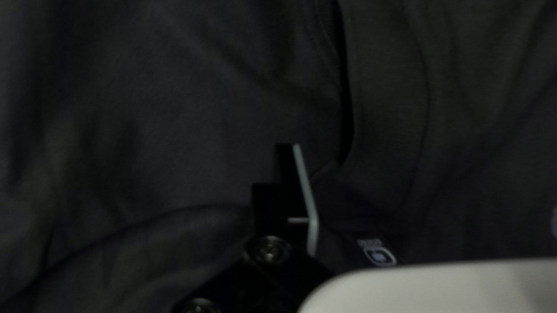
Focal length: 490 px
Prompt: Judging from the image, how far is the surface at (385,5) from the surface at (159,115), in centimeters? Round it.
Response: About 10 centimeters.

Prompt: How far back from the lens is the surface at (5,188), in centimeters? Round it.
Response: About 17 centimeters.

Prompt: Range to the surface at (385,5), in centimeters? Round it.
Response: About 21 centimeters.

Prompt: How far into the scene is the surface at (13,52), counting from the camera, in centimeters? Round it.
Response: About 15 centimeters.

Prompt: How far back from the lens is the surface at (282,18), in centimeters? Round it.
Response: About 19 centimeters.

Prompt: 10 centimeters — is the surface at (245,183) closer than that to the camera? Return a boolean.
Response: False

